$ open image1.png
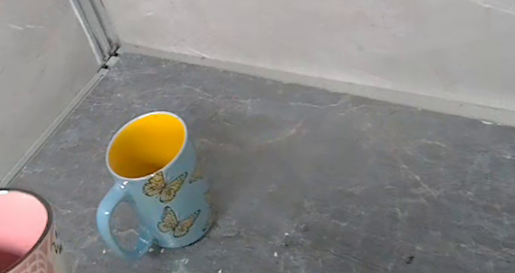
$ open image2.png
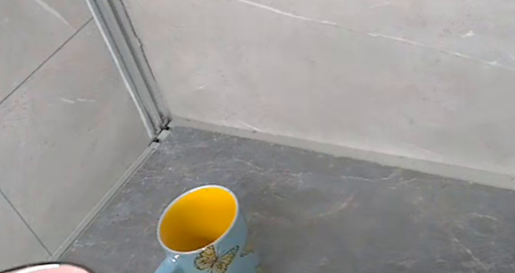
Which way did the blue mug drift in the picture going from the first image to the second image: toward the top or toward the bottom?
toward the bottom
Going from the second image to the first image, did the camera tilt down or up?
down
